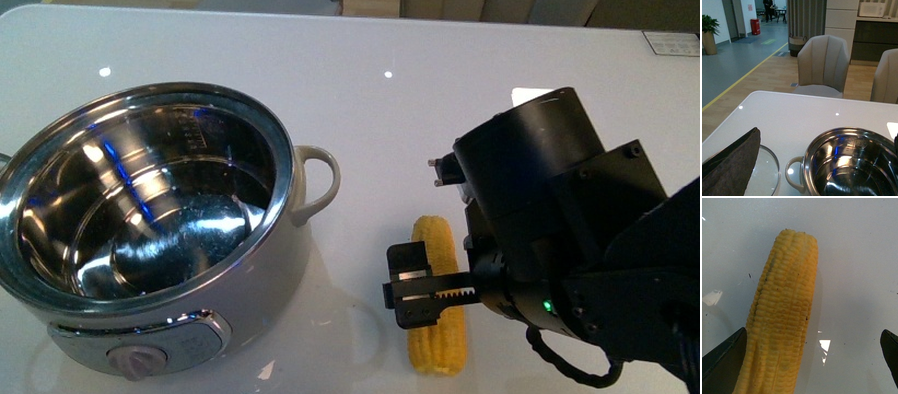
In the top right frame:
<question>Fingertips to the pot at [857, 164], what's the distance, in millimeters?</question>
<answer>That's about 371 mm.</answer>
